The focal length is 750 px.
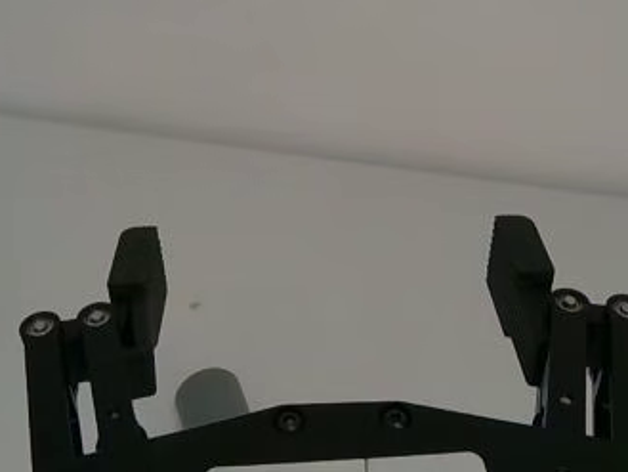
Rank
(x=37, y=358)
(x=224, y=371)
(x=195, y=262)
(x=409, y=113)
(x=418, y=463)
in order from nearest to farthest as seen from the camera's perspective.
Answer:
(x=418, y=463) < (x=37, y=358) < (x=224, y=371) < (x=195, y=262) < (x=409, y=113)

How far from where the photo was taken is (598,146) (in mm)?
451

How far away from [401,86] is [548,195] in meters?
0.11

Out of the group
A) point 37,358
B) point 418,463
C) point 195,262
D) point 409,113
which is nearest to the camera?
point 418,463

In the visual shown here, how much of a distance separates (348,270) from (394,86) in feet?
0.41

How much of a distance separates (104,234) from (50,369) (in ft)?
0.89

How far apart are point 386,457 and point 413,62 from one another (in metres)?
0.35

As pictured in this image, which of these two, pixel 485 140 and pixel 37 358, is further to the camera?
pixel 485 140

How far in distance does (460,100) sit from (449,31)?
44mm

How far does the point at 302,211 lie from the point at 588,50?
0.18 meters

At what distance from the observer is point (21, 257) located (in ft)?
1.26

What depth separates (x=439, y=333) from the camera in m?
0.36

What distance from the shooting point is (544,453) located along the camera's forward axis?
117 millimetres

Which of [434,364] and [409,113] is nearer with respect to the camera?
[434,364]

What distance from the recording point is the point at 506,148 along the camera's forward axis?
0.46 meters

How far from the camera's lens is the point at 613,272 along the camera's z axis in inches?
15.82

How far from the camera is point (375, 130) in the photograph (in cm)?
46.7

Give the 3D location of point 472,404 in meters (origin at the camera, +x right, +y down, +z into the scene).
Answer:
(0.068, 0.071, 0.329)

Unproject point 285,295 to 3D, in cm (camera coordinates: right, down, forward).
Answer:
(-1.4, 2.8, 37.3)

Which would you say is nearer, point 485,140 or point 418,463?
point 418,463

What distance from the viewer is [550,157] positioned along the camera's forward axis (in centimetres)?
46.0

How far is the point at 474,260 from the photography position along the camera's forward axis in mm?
403

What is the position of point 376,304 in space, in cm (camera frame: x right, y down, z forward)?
(3.1, 3.3, 37.2)
